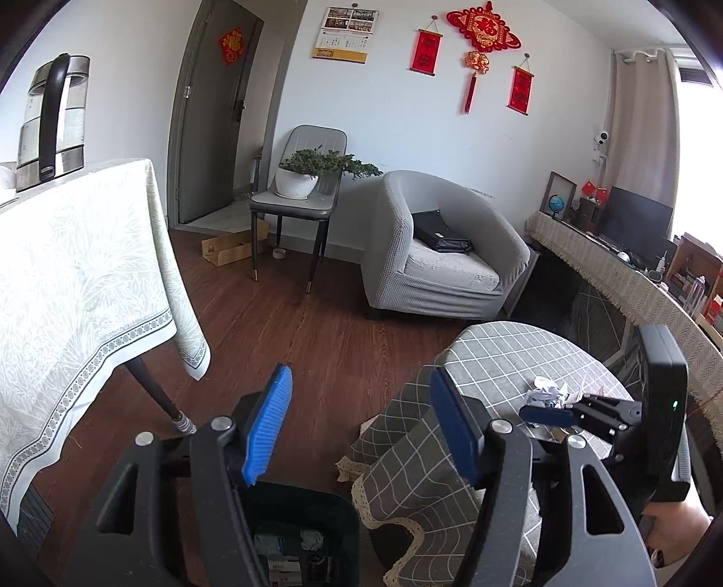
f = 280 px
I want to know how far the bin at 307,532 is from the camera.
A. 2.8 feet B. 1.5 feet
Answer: B
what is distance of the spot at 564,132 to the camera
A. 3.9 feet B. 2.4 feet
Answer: A
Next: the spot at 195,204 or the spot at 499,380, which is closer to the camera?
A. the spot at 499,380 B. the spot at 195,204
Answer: A
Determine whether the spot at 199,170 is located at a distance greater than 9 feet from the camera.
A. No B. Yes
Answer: A
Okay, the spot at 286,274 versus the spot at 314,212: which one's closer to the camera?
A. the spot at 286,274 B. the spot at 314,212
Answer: B
